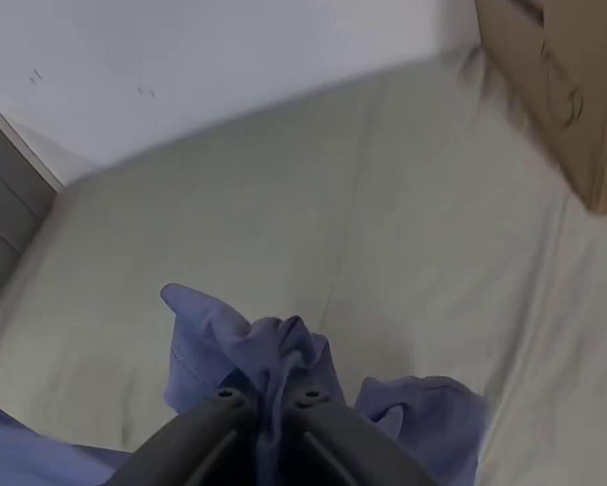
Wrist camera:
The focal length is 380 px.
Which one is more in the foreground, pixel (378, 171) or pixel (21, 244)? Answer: pixel (378, 171)
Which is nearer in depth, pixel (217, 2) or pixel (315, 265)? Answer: pixel (315, 265)
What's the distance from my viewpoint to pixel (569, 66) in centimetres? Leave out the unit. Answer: 41.2
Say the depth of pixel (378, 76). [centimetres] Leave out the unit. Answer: 89.3
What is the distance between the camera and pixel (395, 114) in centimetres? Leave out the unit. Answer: 76.4
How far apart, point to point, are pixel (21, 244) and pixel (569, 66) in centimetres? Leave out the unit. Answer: 151.4
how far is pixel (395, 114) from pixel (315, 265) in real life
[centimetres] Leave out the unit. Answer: 39.2
